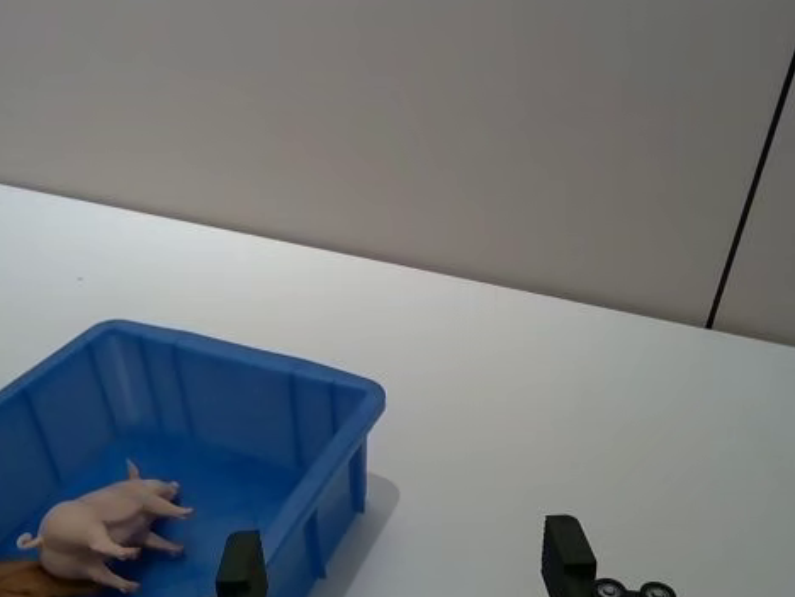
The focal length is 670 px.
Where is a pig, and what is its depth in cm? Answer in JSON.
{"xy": [101, 524], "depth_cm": 28.2}
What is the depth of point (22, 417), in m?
0.334
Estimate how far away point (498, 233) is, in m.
0.557
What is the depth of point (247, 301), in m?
0.546
